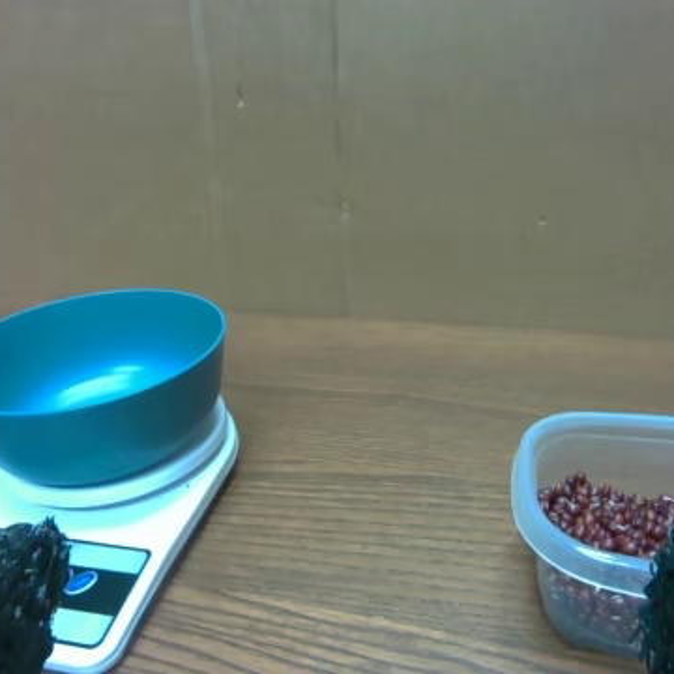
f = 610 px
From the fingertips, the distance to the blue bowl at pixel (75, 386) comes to 40 centimeters.
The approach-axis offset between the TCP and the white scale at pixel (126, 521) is 19 centimeters.
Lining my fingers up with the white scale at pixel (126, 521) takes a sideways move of 13 centimeters to the left.
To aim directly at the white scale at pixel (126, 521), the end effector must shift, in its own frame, down.
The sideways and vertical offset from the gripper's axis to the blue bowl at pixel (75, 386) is 21 centimeters to the left and 14 centimeters down.
